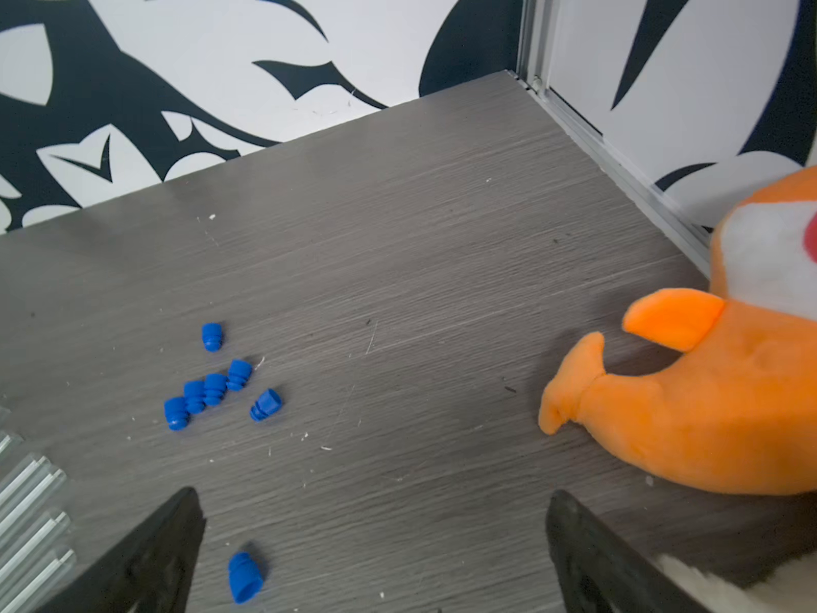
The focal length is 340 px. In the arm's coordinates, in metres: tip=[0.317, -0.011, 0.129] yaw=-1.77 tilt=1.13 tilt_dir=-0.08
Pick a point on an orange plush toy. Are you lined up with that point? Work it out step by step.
Orange plush toy: pixel (761, 372)
Spot straight below the gripper: (440, 548)
Offset right in the picture ≈ 0.150 m
Offset up in the picture ≈ 0.053 m
Picture right, in the arm's axes = (cos(yaw), sin(yaw)) = (cos(-1.77), sin(-1.77)) = (-0.198, -0.980)
Picture up, in the arm's axes = (-sin(yaw), cos(yaw)) = (0.980, -0.198)
Move = offset right * picture right + offset up * picture up = 0.150 * (-0.198, -0.980) + 0.053 * (0.980, -0.198) = (0.022, -0.157) m
Goal = tip + move = (0.317, -0.011) + (0.022, -0.157) = (0.339, -0.168) m
Length of the move = sqrt(0.022^2 + (-0.157)^2) = 0.159 m
Lined up (within 0.02 m)? 0.159 >= 0.02, so no
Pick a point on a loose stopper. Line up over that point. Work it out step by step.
Loose stopper: pixel (245, 576)
Spot straight below the gripper: (440, 548)
Offset right in the picture ≈ -0.109 m
Offset up in the picture ≈ -0.013 m
Picture right, in the arm's axes = (cos(yaw), sin(yaw)) = (cos(-1.77), sin(-1.77)) = (-0.198, -0.980)
Picture up, in the arm's axes = (-sin(yaw), cos(yaw)) = (0.980, -0.198)
Move = offset right * picture right + offset up * picture up = -0.109 * (-0.198, -0.980) + (-0.013) * (0.980, -0.198) = (0.009, 0.109) m
Goal = tip + move = (0.317, -0.011) + (0.009, 0.109) = (0.326, 0.098) m
Length of the move = sqrt(0.009^2 + 0.109^2) = 0.109 m
Lined up already (within 0.02 m)? 0.109 >= 0.02, so no
